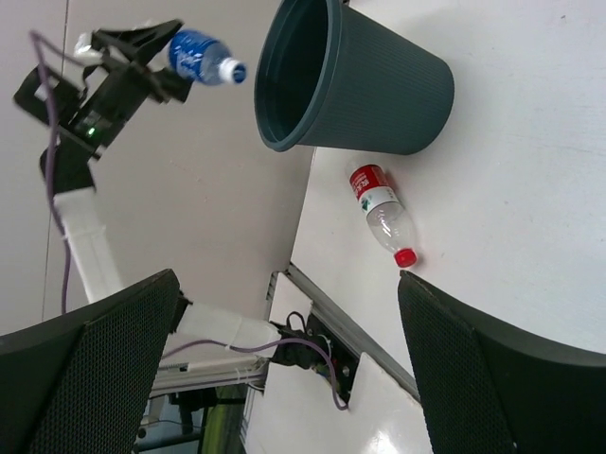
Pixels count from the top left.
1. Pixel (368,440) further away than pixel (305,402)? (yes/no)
no
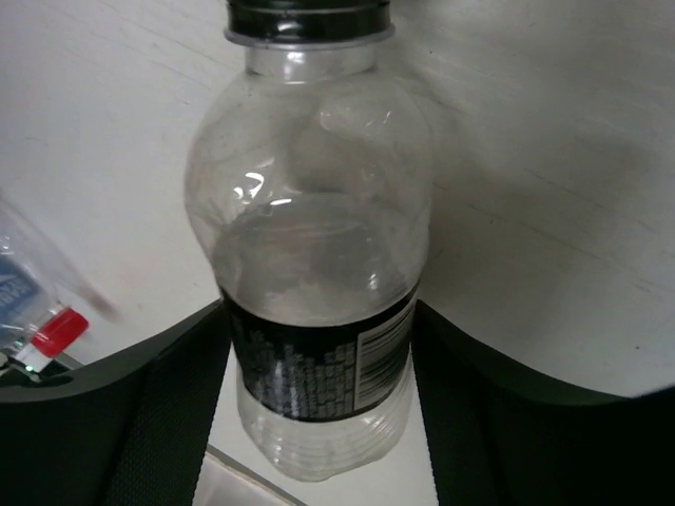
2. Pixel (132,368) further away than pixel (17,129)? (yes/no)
no
